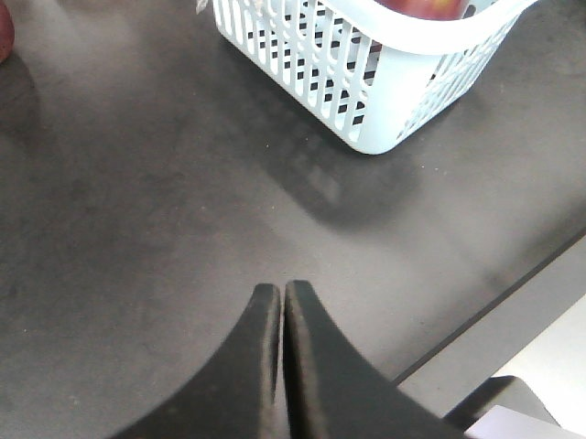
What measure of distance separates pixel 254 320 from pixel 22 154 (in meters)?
0.358

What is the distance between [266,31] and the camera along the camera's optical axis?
0.381 metres

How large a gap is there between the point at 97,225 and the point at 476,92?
366 mm

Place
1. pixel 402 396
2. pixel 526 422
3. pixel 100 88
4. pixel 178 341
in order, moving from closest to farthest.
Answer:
pixel 402 396 < pixel 526 422 < pixel 178 341 < pixel 100 88

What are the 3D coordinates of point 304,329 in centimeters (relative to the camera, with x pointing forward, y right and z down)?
(8.9, 0.5, 2.5)

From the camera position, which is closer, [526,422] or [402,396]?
[402,396]

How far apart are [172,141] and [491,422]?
12.22 inches

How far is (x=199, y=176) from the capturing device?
374mm

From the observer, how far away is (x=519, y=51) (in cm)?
47.1

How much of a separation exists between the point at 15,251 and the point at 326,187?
24.1cm

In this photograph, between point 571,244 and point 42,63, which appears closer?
point 571,244

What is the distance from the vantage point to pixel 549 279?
12.53 inches

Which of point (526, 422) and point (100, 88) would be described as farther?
point (100, 88)

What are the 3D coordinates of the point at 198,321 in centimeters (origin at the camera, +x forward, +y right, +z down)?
(31.2, -5.7, 8.3)

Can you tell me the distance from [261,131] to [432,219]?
0.165 m

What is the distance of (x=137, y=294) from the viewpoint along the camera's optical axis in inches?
12.59

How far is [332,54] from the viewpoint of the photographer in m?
0.336

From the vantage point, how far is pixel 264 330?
8.8cm

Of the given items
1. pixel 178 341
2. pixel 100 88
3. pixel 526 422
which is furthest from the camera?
pixel 100 88

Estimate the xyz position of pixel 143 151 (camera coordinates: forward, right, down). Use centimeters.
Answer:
(38.4, -11.7, -4.3)

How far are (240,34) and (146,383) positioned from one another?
30.7 centimetres

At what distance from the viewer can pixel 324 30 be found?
316 millimetres

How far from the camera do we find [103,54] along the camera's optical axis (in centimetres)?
44.2
